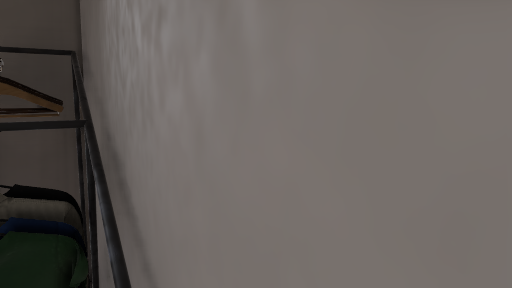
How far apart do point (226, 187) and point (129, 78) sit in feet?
1.292

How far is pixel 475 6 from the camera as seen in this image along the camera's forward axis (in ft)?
0.307

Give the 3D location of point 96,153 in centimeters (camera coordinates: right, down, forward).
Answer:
(-38.3, 2.3, 80.3)

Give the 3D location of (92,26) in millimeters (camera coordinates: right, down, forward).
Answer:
(-515, -370, 1053)

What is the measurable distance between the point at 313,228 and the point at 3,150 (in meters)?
1.919

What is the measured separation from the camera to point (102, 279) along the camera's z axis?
1.504 m

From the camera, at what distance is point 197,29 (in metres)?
0.278

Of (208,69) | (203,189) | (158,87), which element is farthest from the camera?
(158,87)

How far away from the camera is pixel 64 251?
808mm

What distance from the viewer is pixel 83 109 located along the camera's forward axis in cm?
99.5

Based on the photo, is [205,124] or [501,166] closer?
[501,166]

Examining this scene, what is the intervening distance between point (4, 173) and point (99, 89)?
107.7cm

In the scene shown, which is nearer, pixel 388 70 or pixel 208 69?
pixel 388 70

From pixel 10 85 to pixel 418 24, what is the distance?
1573 mm

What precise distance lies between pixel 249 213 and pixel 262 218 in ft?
0.055

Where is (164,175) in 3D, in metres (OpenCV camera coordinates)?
(-0.111, 0.038, 0.407)

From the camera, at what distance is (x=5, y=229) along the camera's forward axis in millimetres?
769

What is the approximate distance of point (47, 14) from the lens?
1.439 meters

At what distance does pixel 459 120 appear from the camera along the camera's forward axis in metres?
0.100

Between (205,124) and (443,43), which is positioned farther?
(205,124)

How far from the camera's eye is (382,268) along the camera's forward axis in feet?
0.422

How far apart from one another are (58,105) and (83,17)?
379mm

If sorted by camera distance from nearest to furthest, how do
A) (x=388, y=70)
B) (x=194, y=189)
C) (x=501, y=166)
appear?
(x=501, y=166) < (x=388, y=70) < (x=194, y=189)
